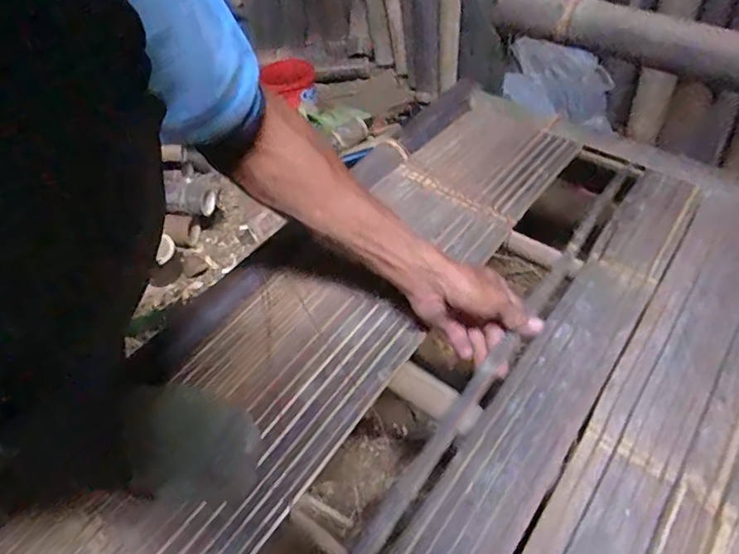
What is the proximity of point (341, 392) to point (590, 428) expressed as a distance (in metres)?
0.224

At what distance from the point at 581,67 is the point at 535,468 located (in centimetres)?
101.5

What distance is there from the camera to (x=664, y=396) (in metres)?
0.445

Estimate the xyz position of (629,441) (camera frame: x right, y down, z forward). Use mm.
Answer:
(217, 137, 419)

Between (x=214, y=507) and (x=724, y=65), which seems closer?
(x=214, y=507)

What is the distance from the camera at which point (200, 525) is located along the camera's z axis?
16.35 inches

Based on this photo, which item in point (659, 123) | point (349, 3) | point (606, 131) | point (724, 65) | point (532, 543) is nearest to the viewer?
point (532, 543)

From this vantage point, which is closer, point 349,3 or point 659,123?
point 659,123

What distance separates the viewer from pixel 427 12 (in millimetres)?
1285

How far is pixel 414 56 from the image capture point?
53.52 inches

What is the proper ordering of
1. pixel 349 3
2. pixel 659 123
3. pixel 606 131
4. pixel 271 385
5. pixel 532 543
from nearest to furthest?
pixel 532 543 → pixel 271 385 → pixel 659 123 → pixel 606 131 → pixel 349 3

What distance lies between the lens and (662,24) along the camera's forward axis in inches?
29.26

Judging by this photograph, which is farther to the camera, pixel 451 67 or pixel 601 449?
pixel 451 67

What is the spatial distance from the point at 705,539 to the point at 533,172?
0.533 metres

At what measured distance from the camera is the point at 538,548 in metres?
0.384

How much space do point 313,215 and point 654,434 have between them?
1.117 feet

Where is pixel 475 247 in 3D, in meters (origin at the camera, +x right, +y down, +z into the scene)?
(0.137, -0.038, 0.647)

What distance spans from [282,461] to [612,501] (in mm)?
270

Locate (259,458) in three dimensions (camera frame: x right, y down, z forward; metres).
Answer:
(-0.096, 0.158, 0.438)

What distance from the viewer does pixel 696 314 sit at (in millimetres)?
510

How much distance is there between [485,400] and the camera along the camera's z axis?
475 mm

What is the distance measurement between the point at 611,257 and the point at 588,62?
0.720m

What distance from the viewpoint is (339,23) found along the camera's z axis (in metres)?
1.506
